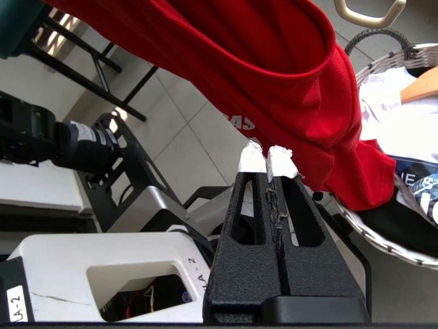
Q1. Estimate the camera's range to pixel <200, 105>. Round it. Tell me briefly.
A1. Along the camera's viewing axis, pixel <200, 105> is 124 cm out.

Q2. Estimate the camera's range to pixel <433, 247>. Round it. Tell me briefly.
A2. Along the camera's viewing axis, pixel <433, 247> is 43 cm out.

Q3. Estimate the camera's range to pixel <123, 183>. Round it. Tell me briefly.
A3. Along the camera's viewing axis, pixel <123, 183> is 60 cm out.

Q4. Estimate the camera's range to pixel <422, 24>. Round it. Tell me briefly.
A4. Along the camera's viewing axis, pixel <422, 24> is 73 cm out.

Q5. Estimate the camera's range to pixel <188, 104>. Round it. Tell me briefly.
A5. Along the camera's viewing axis, pixel <188, 104> is 129 cm out.

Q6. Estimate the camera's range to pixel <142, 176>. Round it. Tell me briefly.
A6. Along the camera's viewing axis, pixel <142, 176> is 54 cm out.

